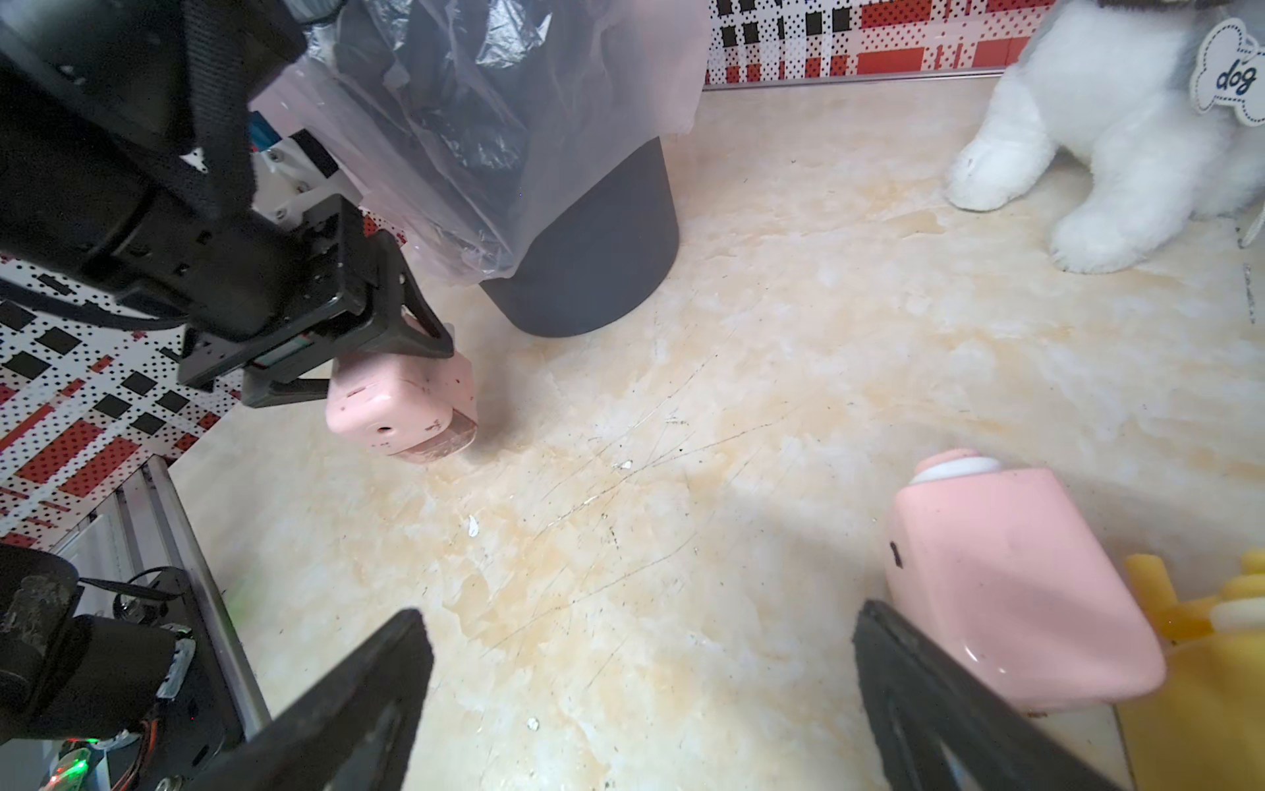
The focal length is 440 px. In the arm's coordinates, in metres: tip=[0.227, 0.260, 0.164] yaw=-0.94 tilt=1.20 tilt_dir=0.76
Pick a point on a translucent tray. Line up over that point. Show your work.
Translucent tray: pixel (449, 439)
Spot straight below the gripper: (744, 729)
Offset right in the picture ≈ -0.164 m
Offset up in the picture ≈ 0.145 m
Picture right, in the arm's axes = (cos(yaw), sin(yaw)) = (cos(-0.94), sin(-0.94)) = (0.590, -0.808)
Picture up, in the arm's axes = (-sin(yaw), cos(yaw)) = (0.808, 0.590)
Move = offset right · picture right + offset up · picture up = -0.164 · (0.590, -0.808) + 0.145 · (0.808, 0.590) = (0.020, 0.218) m
Goal = tip + move = (0.227, 0.260) + (0.020, 0.218) = (0.247, 0.478) m
Distance to move = √(0.020² + 0.218²) = 0.219 m
Already lined up (within 0.02 m)? 0.219 ≥ 0.02, so no
